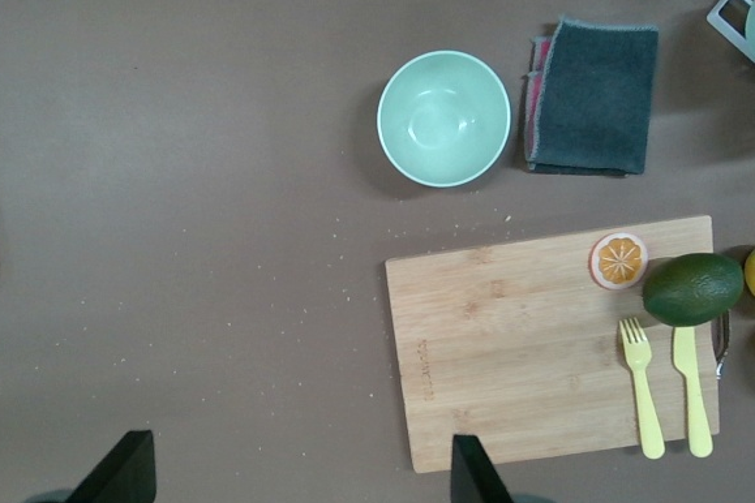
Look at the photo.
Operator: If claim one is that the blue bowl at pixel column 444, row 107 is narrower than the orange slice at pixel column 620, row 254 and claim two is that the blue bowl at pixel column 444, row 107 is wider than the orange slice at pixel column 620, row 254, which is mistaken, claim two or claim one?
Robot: claim one
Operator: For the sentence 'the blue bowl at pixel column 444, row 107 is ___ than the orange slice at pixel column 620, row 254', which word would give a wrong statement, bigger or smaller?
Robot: smaller
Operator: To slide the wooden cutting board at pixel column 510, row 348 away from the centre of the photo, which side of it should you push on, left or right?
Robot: left
